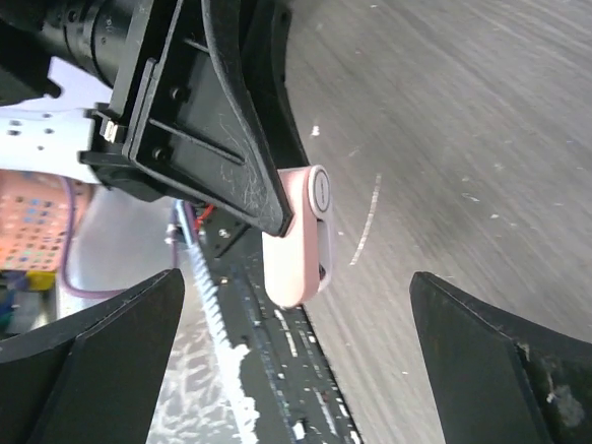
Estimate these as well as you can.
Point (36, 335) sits 8.7 cm from the camera.
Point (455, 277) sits 26.9 cm from the camera.
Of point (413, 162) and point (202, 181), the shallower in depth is point (202, 181).
